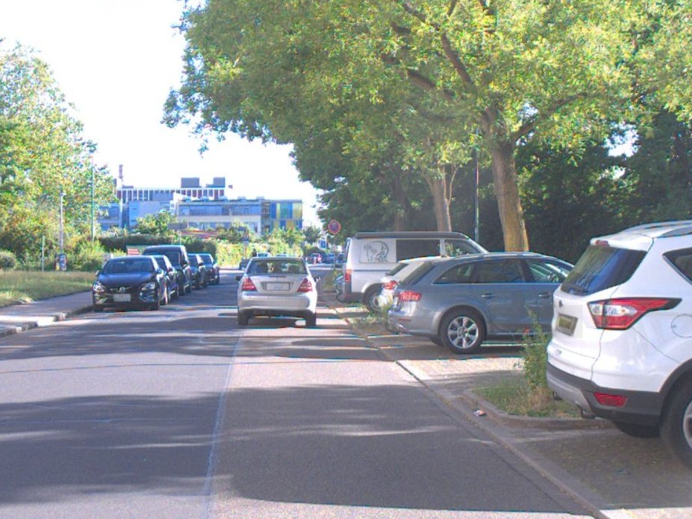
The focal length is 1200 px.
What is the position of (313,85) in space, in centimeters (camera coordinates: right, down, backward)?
(-66, -331, -2401)

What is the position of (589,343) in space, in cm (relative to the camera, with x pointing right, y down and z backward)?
(177, 58, -896)

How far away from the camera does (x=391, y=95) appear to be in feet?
84.8

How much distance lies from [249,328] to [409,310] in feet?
18.9

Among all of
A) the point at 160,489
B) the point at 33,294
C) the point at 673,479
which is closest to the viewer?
the point at 160,489

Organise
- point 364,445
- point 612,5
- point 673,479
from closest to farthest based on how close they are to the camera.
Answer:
point 673,479
point 364,445
point 612,5

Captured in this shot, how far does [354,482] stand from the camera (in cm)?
791

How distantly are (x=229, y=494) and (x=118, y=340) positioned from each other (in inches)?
515

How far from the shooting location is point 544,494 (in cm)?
778

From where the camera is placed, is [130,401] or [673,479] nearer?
[673,479]

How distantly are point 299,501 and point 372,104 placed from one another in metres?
19.0

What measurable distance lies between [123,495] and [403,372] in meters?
8.49

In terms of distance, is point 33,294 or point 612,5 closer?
point 612,5

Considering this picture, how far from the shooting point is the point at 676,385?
8.64 m

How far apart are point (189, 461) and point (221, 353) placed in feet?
31.0

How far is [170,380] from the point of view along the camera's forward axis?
1386cm

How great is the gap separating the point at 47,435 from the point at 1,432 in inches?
18.9

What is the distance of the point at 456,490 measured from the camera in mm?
7854

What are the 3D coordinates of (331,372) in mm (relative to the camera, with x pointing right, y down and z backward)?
(-198, 1366, -15344)

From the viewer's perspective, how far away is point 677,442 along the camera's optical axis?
8.61 m

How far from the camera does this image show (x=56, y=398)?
40.0 ft

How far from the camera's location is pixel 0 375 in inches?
569

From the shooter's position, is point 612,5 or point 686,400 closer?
point 686,400
